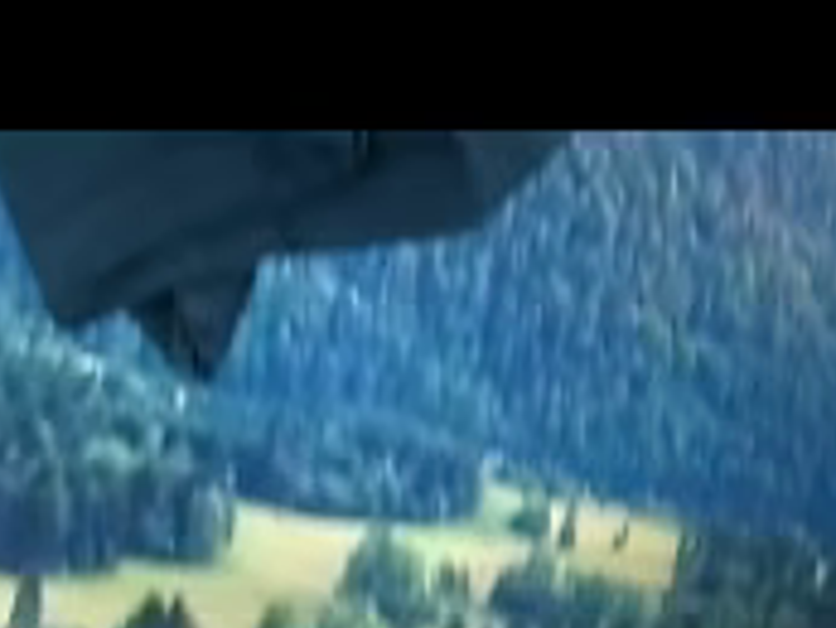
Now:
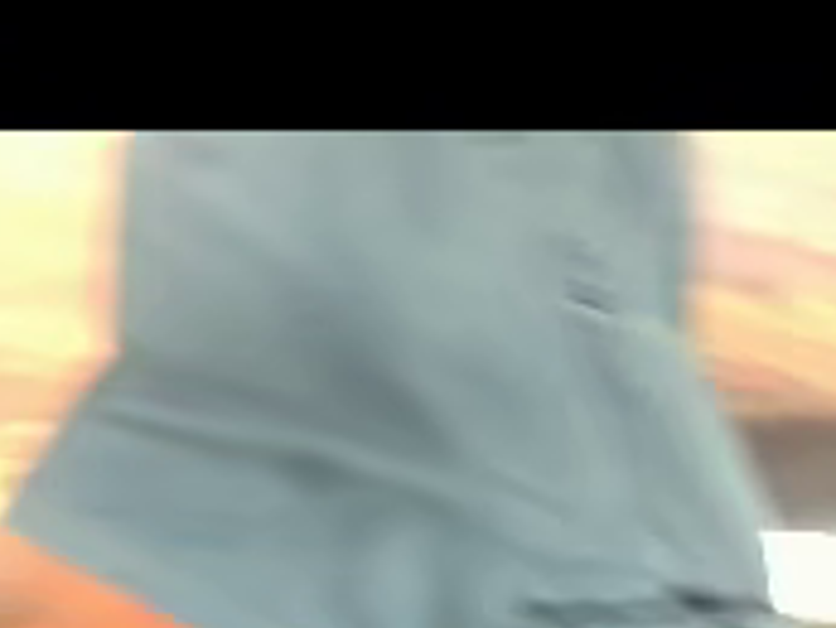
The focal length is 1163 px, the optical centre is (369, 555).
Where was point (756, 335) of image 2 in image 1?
out of view
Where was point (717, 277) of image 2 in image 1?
out of view
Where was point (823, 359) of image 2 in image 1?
out of view
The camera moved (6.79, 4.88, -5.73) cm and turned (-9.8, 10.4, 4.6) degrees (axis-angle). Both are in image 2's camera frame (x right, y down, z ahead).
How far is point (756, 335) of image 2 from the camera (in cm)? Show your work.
In image 1: out of view, so can't triangulate
Depth by eye ≈ 50.7 cm
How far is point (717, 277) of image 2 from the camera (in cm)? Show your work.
In image 1: out of view, so can't triangulate
Depth by eye ≈ 49.4 cm
